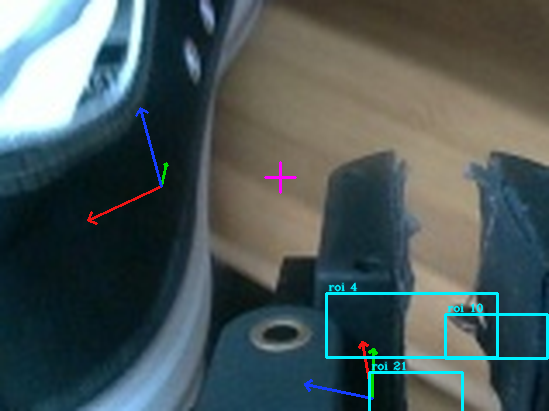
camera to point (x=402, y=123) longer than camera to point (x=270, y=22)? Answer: No.
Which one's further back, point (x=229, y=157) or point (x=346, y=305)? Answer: Point (x=229, y=157).
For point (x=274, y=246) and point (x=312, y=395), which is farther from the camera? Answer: Point (x=274, y=246).
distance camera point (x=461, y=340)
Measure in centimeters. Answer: Around 16.2 cm.
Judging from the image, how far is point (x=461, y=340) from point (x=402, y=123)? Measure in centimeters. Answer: Around 7.3 cm.
